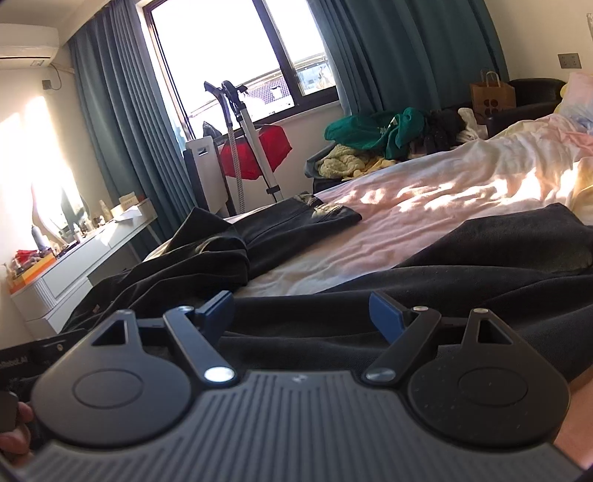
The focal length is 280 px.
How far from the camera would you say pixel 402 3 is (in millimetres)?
1231

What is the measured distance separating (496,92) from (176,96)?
219.2 cm

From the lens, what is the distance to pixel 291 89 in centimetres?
172.5

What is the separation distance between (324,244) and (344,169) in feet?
3.377

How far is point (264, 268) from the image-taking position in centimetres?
46.1

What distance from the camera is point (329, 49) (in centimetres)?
139.5

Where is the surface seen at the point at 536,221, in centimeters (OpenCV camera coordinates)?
(28.9, -1.0, 24.9)

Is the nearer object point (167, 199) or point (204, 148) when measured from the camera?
point (204, 148)

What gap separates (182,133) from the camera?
1744mm

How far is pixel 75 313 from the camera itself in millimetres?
467

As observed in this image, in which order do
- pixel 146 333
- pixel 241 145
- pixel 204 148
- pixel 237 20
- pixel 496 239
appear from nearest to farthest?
pixel 146 333, pixel 496 239, pixel 204 148, pixel 241 145, pixel 237 20

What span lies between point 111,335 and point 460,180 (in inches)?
23.60

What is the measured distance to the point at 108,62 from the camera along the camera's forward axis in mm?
1432

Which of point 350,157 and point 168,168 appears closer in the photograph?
point 350,157

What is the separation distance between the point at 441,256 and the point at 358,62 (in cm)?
156.7

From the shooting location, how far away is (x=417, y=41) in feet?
4.382

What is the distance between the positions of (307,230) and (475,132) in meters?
1.072

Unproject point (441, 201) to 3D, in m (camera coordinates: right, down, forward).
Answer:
(0.257, -0.053, 0.460)

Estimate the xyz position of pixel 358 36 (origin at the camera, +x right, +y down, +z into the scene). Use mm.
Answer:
(349, -1192, 1370)

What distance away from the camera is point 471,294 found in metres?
0.221

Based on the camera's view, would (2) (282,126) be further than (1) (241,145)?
Yes

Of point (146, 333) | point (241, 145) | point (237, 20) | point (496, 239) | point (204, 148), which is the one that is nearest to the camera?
point (146, 333)

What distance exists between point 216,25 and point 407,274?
2.163 meters
